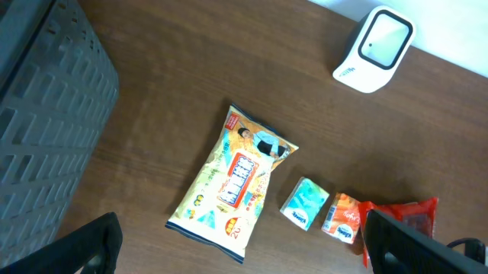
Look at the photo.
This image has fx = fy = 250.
Input: right shift needed to reach the grey lattice crate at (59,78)? Yes or no?
Output: no
Input: What forward advance puts the fingertips level with the grey lattice crate in centimeters? Just the number.
Output: 15.4
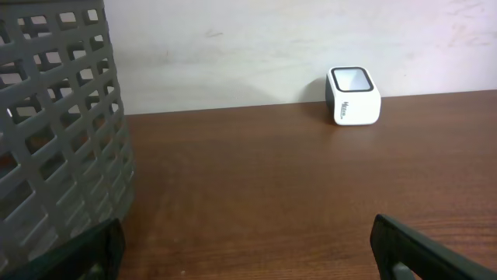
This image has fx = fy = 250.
Input: right shift needed to reach the grey lattice crate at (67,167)? Yes or no?
Output: no
Input: What forward advance puts the fingertips level with the grey lattice crate in centimeters? Just the number.
Output: 11.5
